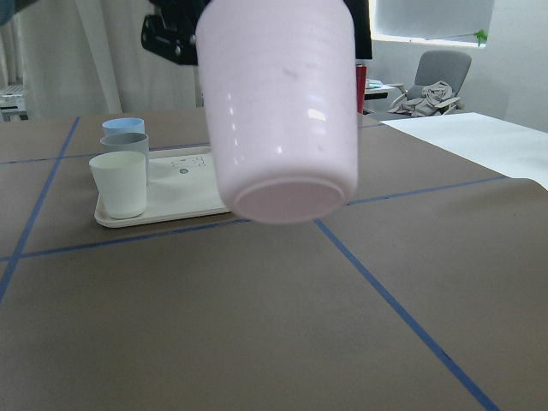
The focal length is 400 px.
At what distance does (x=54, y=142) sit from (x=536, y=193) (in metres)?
1.00

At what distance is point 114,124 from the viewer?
0.76 m

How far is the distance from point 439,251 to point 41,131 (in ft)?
3.27

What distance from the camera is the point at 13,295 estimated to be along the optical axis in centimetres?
42.7

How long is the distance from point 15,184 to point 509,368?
78.2 cm

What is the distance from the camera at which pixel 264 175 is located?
17.6cm

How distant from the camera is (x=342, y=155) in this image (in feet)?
0.60

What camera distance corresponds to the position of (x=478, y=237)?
0.53 metres

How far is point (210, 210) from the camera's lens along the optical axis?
58.7 cm

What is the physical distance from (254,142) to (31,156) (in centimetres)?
84.1

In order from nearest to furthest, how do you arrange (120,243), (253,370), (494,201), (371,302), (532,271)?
(253,370) → (371,302) → (532,271) → (120,243) → (494,201)

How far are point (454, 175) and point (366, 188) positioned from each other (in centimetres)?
18.5

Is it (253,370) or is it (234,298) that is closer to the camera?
(253,370)

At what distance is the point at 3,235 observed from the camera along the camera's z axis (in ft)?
1.79

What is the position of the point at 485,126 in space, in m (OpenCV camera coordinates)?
(0.768, -0.284, 1.441)

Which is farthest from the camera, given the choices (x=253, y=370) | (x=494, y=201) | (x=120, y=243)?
(x=494, y=201)

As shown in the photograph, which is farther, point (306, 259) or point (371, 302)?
point (306, 259)

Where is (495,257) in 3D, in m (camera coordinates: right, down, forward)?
(0.272, 0.065, 0.488)

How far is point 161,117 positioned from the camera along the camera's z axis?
3.754 ft

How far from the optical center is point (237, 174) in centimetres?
18.1

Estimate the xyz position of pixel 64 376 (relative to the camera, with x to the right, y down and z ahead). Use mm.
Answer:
(-176, 144, 331)

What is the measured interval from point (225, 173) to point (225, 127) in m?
0.02

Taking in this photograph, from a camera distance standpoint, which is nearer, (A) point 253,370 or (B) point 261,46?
(B) point 261,46
